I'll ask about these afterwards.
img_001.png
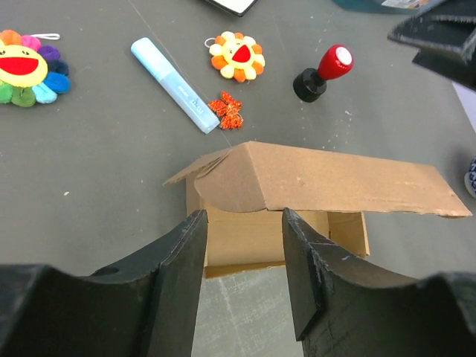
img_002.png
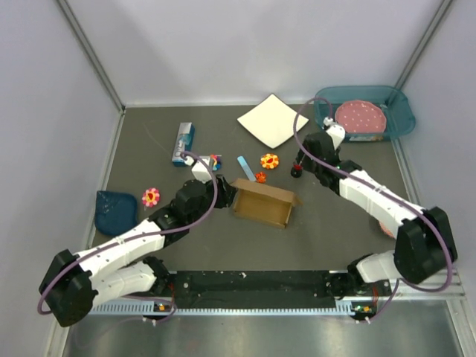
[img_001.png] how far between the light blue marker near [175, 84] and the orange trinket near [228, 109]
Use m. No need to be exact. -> 0.06 m
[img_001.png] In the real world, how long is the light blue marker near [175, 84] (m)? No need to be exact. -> 0.12 m
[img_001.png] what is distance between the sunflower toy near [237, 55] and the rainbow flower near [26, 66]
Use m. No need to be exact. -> 0.21 m
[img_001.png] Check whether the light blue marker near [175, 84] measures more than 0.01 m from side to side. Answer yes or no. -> yes
